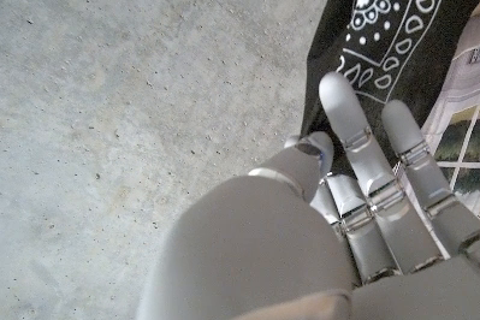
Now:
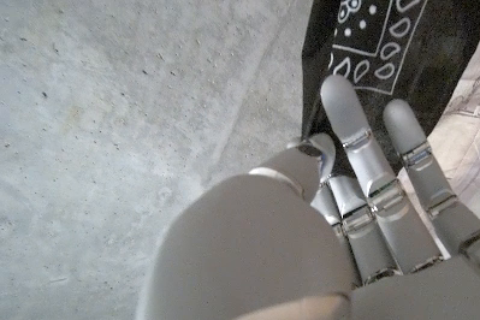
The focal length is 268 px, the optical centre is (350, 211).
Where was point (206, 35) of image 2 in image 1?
[252, 117]
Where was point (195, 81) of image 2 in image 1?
[238, 159]
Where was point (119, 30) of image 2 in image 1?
[175, 116]
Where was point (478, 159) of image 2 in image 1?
out of view
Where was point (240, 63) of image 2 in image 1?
[282, 141]
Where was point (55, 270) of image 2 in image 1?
out of view
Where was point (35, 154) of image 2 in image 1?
[75, 235]
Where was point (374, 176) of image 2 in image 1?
moved
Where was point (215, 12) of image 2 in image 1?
[263, 98]
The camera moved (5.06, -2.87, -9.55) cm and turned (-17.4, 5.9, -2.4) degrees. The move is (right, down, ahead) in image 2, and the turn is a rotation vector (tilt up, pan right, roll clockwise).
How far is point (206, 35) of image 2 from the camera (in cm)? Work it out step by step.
Match in image 1: (252, 117)
Lens distortion: small, but non-square pixels can throw off triangulation
Depth ~ 66.6 cm
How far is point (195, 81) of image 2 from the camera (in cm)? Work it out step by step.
Match in image 1: (238, 159)
Lens distortion: small, but non-square pixels can throw off triangulation
Depth ~ 69.4 cm
